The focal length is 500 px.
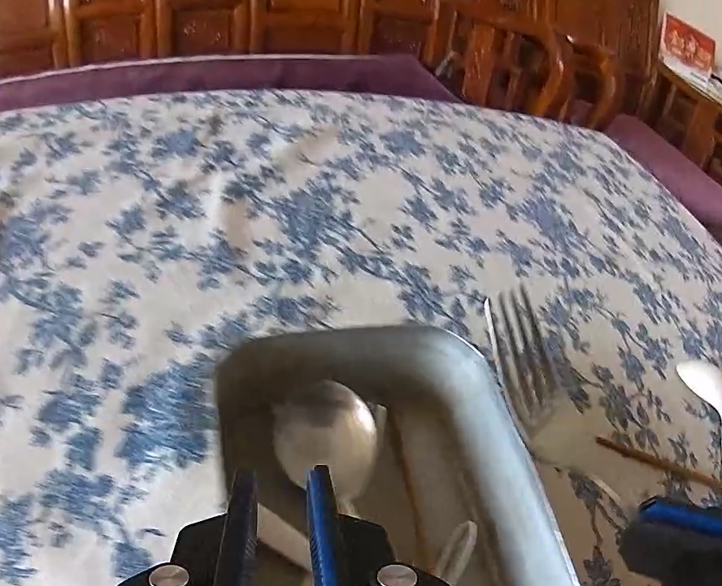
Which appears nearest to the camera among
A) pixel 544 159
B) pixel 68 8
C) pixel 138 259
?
pixel 138 259

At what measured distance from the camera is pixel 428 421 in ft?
0.824

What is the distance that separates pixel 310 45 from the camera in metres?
1.124

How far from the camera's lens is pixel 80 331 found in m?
0.257

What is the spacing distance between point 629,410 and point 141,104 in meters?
0.561

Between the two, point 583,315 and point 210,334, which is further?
point 583,315

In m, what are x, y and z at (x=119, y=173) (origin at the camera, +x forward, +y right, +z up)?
(0.391, -0.205, 0.110)

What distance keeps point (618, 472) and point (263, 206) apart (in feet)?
1.021

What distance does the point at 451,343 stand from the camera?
231 mm

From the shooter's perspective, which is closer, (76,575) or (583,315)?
(76,575)

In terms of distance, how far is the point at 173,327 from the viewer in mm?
273

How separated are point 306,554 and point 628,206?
54.5cm

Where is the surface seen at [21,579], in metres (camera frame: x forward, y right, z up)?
(0.149, -0.141, -0.119)

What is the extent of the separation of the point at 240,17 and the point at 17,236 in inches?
37.75

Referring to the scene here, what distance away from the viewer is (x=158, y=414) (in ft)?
0.749

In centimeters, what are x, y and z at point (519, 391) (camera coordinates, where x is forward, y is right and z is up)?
(28.6, 9.6, -5.6)

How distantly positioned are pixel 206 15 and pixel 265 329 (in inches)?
41.26

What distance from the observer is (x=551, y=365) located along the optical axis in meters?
0.308

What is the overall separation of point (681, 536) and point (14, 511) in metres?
0.261

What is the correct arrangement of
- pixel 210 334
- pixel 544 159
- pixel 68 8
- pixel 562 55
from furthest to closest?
1. pixel 68 8
2. pixel 562 55
3. pixel 544 159
4. pixel 210 334

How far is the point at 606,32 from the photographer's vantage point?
1.273m

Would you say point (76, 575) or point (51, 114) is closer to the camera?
point (76, 575)

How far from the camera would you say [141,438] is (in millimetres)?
216
